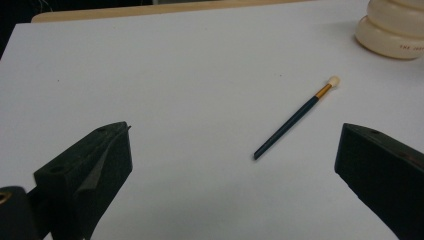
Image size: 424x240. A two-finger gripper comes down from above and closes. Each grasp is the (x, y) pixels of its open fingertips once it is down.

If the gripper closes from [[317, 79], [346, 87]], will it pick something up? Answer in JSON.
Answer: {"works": true}

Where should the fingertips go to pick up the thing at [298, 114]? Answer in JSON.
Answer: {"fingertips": [[295, 87], [345, 104]]}

